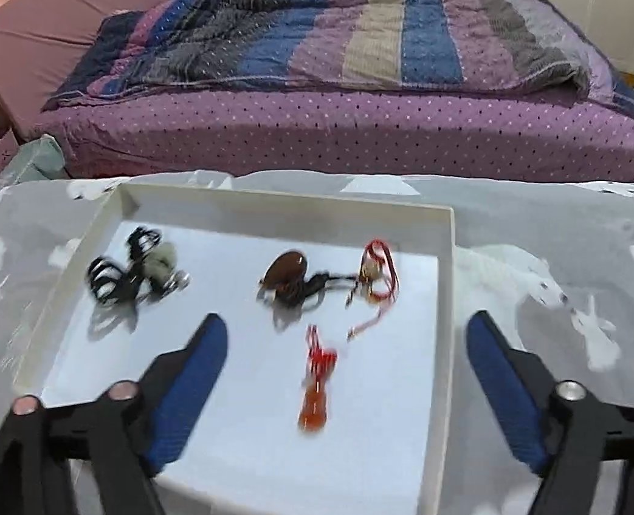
I need the actual distance from the tablecloth at (617,252) to the orange pendant at (317,392), not the on-screen one. [meters] Just the number.

0.289

Give me the range from the camera to the tablecloth at (617,252). [meters] Just the number.

0.263

Please tell me the depth of the orange pendant at (317,392) as seen from the camera. [meters] Just the number.

0.242

If I'm looking through this camera, how far away is the point at (625,49)? [meters] Just the number.

1.482

As seen in the photo, which lies farther from the camera: the point at (225,240) or the point at (377,18)?

point at (377,18)

Say which is nearer to the lens: the point at (442,378) or the point at (213,118).

point at (442,378)

